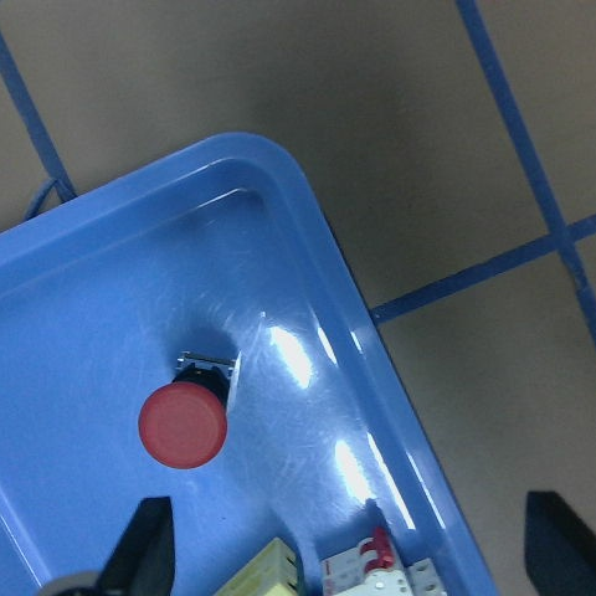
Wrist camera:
Question: I'm trying to aim at the red cap — tell me the sideways and up/down shift.
A: left 6.1 cm, up 0.1 cm
B: right 6.1 cm, up 0.1 cm
Answer: A

Question: Tool tip moves 3 cm along its heading. Still short of the red cap afterwards?
A: Yes
B: No
Answer: A

